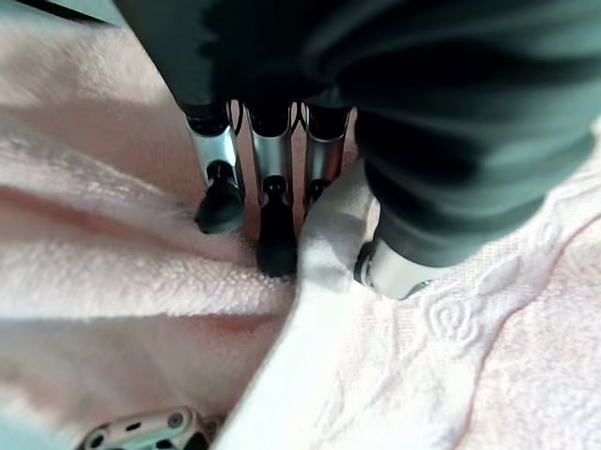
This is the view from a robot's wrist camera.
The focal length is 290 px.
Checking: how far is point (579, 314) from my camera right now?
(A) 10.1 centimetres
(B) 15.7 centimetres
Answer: (B) 15.7 centimetres
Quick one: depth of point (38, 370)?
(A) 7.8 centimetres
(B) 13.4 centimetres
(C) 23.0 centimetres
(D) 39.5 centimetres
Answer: (B) 13.4 centimetres
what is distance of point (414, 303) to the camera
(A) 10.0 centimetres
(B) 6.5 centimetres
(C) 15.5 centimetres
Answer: (C) 15.5 centimetres
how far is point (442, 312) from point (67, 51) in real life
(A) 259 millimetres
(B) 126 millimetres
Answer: (A) 259 millimetres
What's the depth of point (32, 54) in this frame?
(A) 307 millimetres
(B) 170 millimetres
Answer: (B) 170 millimetres
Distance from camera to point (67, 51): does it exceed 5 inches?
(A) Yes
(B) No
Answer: (A) Yes
